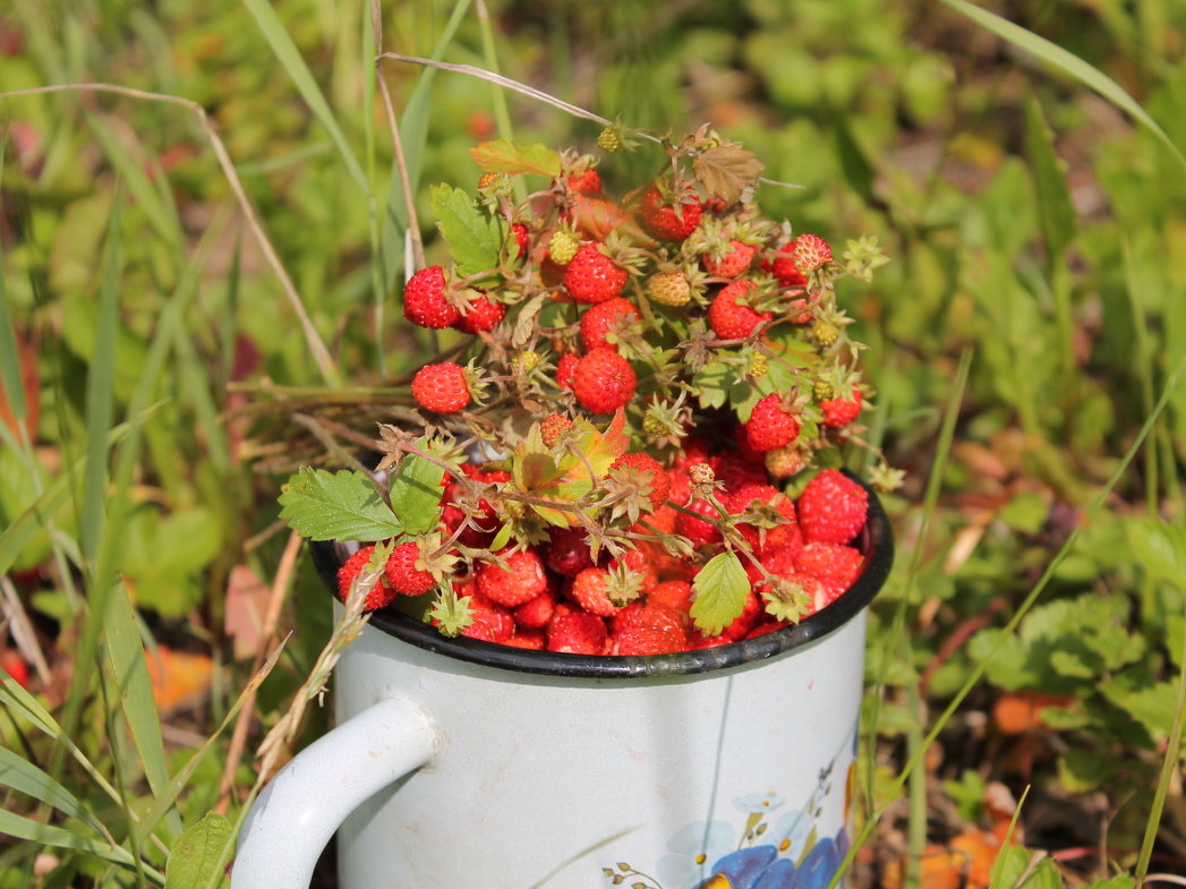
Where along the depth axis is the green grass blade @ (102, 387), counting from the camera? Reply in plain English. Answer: About 0.283 meters.
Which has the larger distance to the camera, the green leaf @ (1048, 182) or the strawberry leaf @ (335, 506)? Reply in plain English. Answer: Probably the green leaf.
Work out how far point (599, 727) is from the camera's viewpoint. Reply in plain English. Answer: Roughly 0.304 meters.
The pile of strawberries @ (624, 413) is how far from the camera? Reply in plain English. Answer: Close to 0.320 meters.
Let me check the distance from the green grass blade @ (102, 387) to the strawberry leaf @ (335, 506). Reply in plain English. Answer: Around 0.045 meters, point to point.
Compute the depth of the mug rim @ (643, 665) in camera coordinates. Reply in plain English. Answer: That's 0.298 meters.
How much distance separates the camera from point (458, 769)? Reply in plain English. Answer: I'd estimate 0.314 meters.
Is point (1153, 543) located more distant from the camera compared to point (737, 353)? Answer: yes
